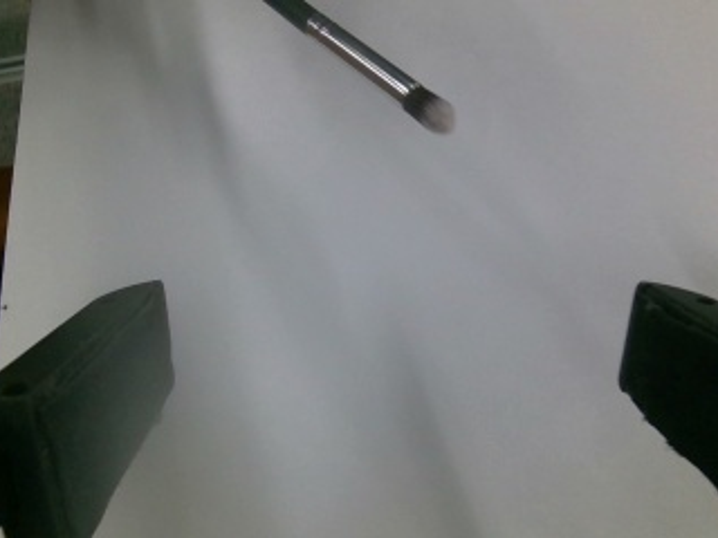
(1) Give me the range from the camera to the surface at <321, 283>.
Solution: Depth: 20.3 centimetres.
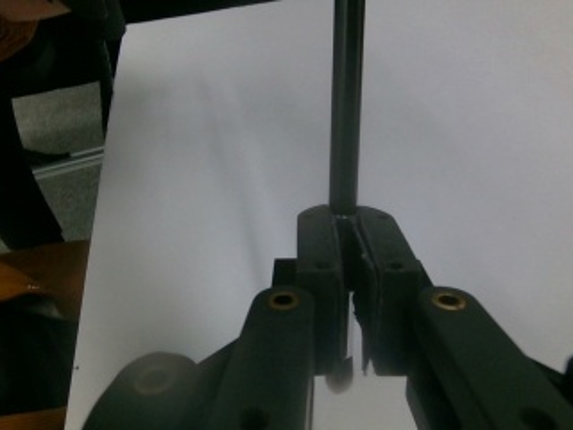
(2) Give me the range from the camera to the surface at <396, 156>.
Solution: Depth: 28.1 centimetres.
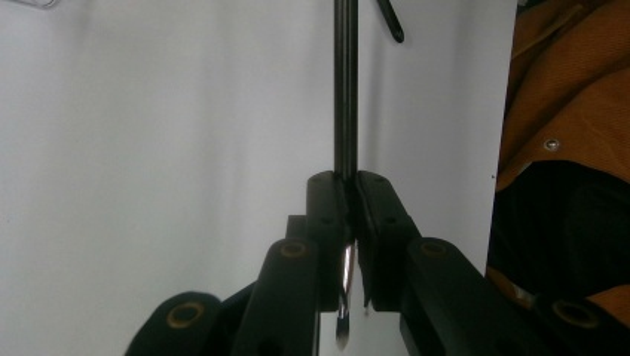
(3) Give me the range from the camera to the surface at <122, 196>.
Solution: Depth: 20.0 centimetres.
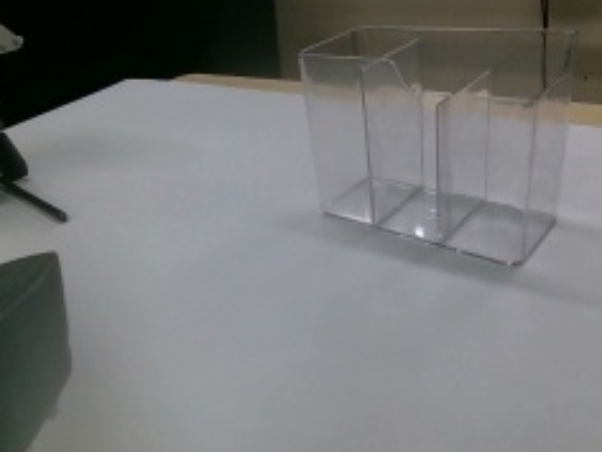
(4) Give me the range from the camera to the surface at <358, 251>.
Solution: Depth: 30.9 centimetres.
